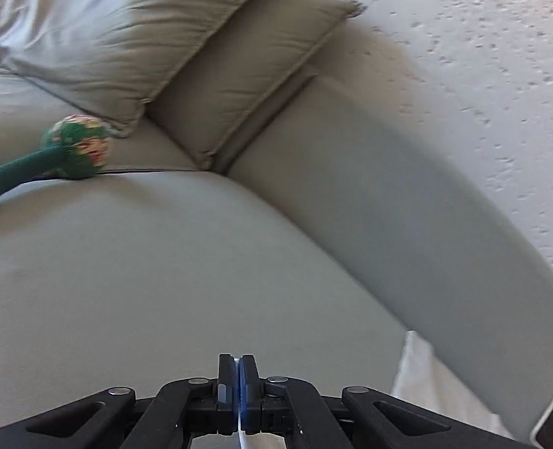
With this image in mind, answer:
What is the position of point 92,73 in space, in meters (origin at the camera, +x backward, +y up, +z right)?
(-0.491, 0.249, -0.278)

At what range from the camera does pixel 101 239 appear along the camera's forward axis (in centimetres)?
29.5

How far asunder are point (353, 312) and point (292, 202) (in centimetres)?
24.3

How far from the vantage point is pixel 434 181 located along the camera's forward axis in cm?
58.7

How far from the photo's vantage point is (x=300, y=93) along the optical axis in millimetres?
676

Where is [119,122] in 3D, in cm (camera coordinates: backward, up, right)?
(-51.1, 16.4, -23.4)

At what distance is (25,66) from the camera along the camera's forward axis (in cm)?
50.5

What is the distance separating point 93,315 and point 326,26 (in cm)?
64.4

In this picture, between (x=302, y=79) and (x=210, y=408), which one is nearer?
(x=210, y=408)

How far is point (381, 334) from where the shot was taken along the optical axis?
448mm

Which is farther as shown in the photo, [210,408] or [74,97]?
[74,97]

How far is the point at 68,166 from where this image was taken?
13.98 inches

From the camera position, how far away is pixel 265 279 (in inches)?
15.65

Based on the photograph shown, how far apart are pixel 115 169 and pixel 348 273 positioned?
387 mm

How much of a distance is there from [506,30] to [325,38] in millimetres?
388

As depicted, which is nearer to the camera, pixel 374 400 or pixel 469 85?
pixel 374 400

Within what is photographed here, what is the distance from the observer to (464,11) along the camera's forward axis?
0.596m

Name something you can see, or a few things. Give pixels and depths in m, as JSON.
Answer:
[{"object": "sweatshirt", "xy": [432, 383], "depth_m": 0.420}, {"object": "textured white wall", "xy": [482, 29], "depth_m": 0.587}]
